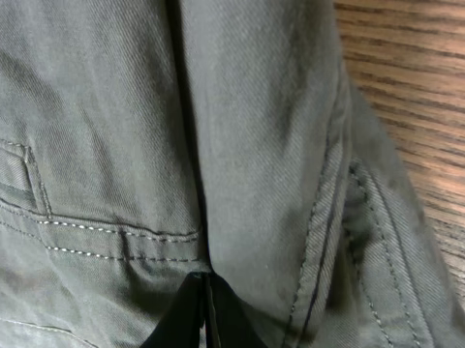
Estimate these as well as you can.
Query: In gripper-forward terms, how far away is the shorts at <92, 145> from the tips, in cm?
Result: About 2.5 cm along the axis.
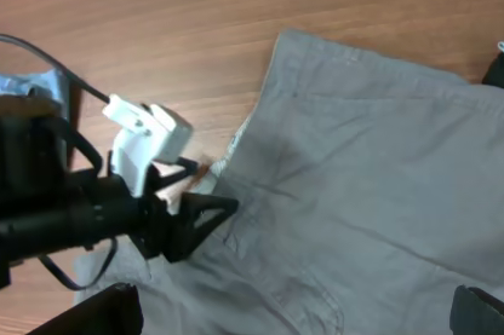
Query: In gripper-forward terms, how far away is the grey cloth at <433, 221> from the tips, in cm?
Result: About 25.0 cm along the axis.
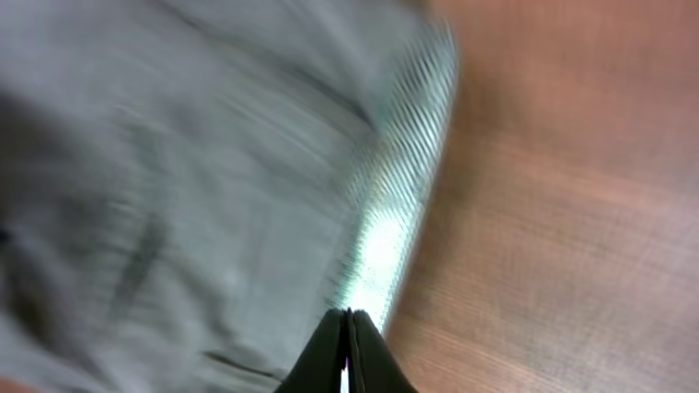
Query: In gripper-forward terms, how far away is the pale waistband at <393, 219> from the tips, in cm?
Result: About 8.1 cm along the axis.
